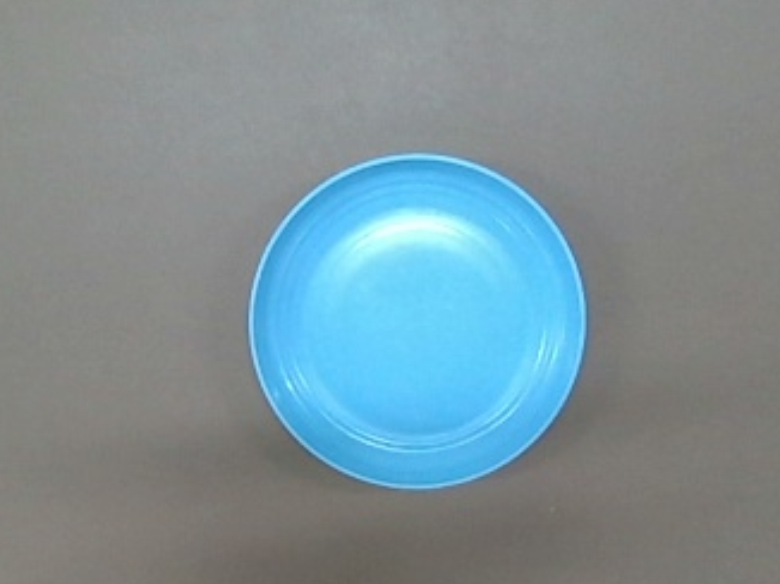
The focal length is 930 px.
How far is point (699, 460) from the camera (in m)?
0.585
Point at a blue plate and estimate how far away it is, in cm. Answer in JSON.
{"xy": [417, 297], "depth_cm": 56.0}
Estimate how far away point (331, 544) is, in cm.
60.0
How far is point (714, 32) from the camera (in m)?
0.531
